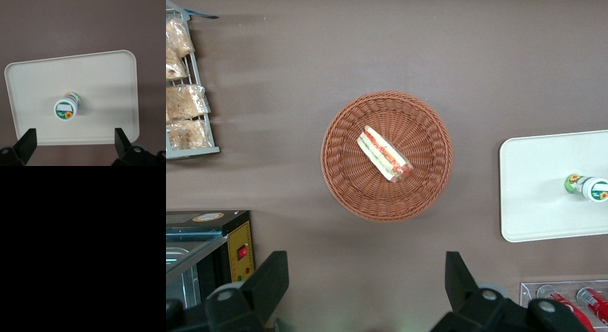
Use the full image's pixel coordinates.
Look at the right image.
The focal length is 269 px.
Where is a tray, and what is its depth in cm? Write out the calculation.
Position in the image: (535, 200)
Endpoints: (550, 135), (559, 238)
Size in pixels = √((559 − 550)² + (238 − 135)²) = 103 px
Actual size ≈ 25.3 cm
Depth = focal length × actual size ÷ size in pixels = 269 × 25.3 ÷ 103 = 66.1 cm
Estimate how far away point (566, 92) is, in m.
0.606
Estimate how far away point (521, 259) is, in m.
0.667
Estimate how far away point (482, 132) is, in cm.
61.9
